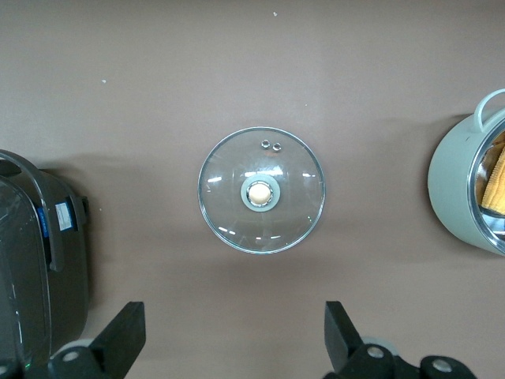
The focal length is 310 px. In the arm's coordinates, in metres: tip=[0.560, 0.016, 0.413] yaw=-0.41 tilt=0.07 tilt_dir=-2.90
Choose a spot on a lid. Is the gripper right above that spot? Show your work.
Lid: at (260, 194)
Where the gripper would land: (261, 201)
Gap right in the image ≈ -0.001 m
Gap up in the image ≈ 0.013 m
Image right, in the arm's axes = (cos(yaw), sin(yaw)) = (cos(-0.41), sin(-0.41)) = (0.917, -0.399)
Image up, in the arm's axes = (-sin(yaw), cos(yaw)) = (0.399, 0.917)
Move = gap right · image right + gap up · image up = -0.001 · (0.917, -0.399) + 0.013 · (0.399, 0.917) = (0.004, 0.012) m
Goal = tip + move = (0.560, 0.016) + (0.004, 0.012) = (0.564, 0.028) m
Distance to move = √(0.004² + 0.012²) = 0.013 m
Lined up (within 0.02 m)? 0.013 < 0.02, so yes
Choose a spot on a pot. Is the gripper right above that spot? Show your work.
Pot: at (461, 197)
Where the gripper would land: (261, 201)
Gap right in the image ≈ 0.302 m
Gap up in the image ≈ 0.010 m
Image right, in the arm's axes = (cos(yaw), sin(yaw)) = (cos(-0.41), sin(-0.41)) = (0.917, -0.399)
Image up, in the arm's axes = (-sin(yaw), cos(yaw)) = (0.399, 0.917)
Move = gap right · image right + gap up · image up = 0.302 · (0.917, -0.399) + 0.010 · (0.399, 0.917) = (0.281, -0.111) m
Goal = tip + move = (0.560, 0.016) + (0.281, -0.111) = (0.841, -0.095) m
Distance to move = √(0.281² + (-0.111)²) = 0.302 m
Lined up (within 0.02 m)? 0.302 ≥ 0.02, so no
